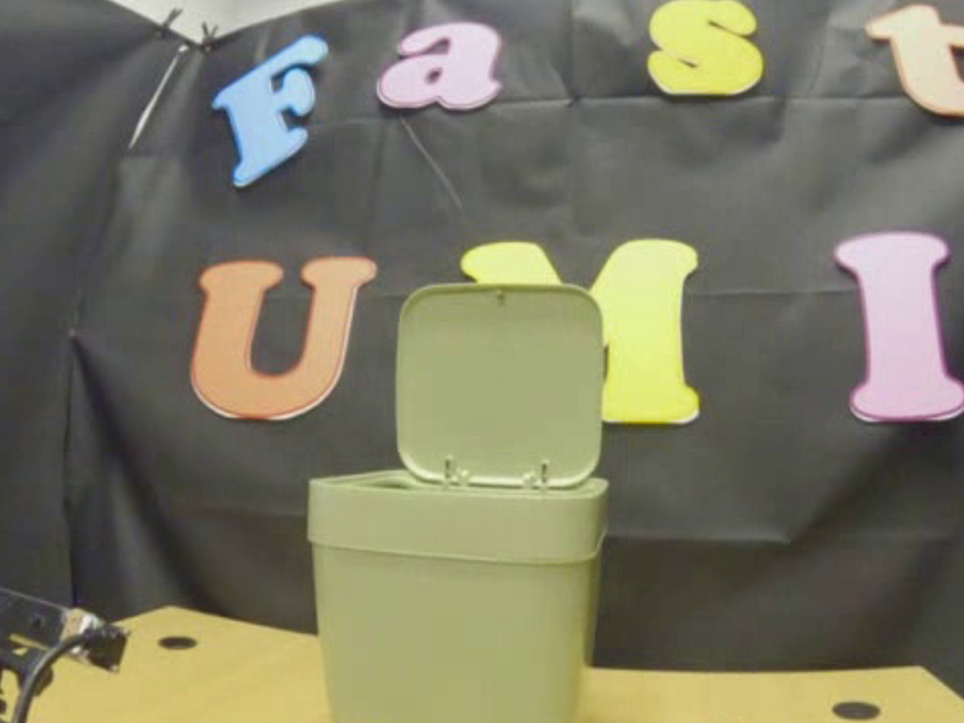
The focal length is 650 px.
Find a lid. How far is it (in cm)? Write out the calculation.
Pixel: (504, 351)
Opposite edges: (398, 382), (600, 388)
Size in pixels = √((600 - 398)² + (388 - 382)²) = 202 px
Actual size ≈ 19.2 cm
Depth = focal length × actual size / size in pixels = 650 × 19.2 / 202 = 61.8 cm
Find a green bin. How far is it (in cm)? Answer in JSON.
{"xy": [457, 534], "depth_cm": 40.8}
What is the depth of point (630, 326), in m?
0.917
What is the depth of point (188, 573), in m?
0.940
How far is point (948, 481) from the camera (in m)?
0.769
